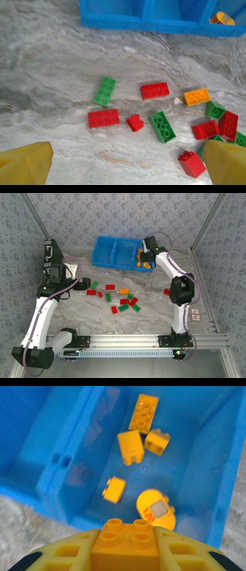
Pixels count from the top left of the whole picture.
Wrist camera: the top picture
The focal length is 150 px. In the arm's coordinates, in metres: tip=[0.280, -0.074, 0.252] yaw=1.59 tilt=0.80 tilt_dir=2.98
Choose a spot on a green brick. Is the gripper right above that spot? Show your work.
Green brick: pixel (105, 91)
Spot straight below the gripper: (106, 147)
Gap right in the image ≈ -0.010 m
Gap up in the image ≈ 0.115 m
Image right, in the arm's axes = (cos(yaw), sin(yaw)) = (cos(1.59), sin(1.59)) = (-0.019, 1.000)
Image up, in the arm's axes = (-sin(yaw), cos(yaw)) = (-1.000, -0.019)
Move = gap right · image right + gap up · image up = -0.010 · (-0.019, 1.000) + 0.115 · (-1.000, -0.019) = (-0.115, -0.012) m
Target = tip + move = (0.280, -0.074) + (-0.115, -0.012) = (0.165, -0.086) m
Distance to move = √((-0.115)² + (-0.012)²) = 0.116 m
Lined up (within 0.02 m)? 0.116 ≥ 0.02, so no
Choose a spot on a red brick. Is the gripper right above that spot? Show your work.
Red brick: pixel (154, 90)
Spot straight below the gripper: (106, 147)
Gap right in the image ≈ 0.105 m
Gap up in the image ≈ 0.124 m
Image right, in the arm's axes = (cos(yaw), sin(yaw)) = (cos(1.59), sin(1.59)) = (-0.019, 1.000)
Image up, in the arm's axes = (-sin(yaw), cos(yaw)) = (-1.000, -0.019)
Move = gap right · image right + gap up · image up = 0.105 · (-0.019, 1.000) + 0.124 · (-1.000, -0.019) = (-0.126, 0.103) m
Target = tip + move = (0.280, -0.074) + (-0.126, 0.103) = (0.154, 0.029) m
Distance to move = √((-0.126)² + 0.103²) = 0.163 m
Lined up (within 0.02 m)? 0.163 ≥ 0.02, so no
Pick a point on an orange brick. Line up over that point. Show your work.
Orange brick: pixel (196, 96)
Spot straight below the gripper: (106, 147)
Gap right in the image ≈ 0.215 m
Gap up in the image ≈ 0.116 m
Image right, in the arm's axes = (cos(yaw), sin(yaw)) = (cos(1.59), sin(1.59)) = (-0.019, 1.000)
Image up, in the arm's axes = (-sin(yaw), cos(yaw)) = (-1.000, -0.019)
Move = gap right · image right + gap up · image up = 0.215 · (-0.019, 1.000) + 0.116 · (-1.000, -0.019) = (-0.120, 0.213) m
Target = tip + move = (0.280, -0.074) + (-0.120, 0.213) = (0.160, 0.139) m
Distance to move = √((-0.120)² + 0.213²) = 0.244 m
Already lined up (within 0.02 m)? 0.244 ≥ 0.02, so no
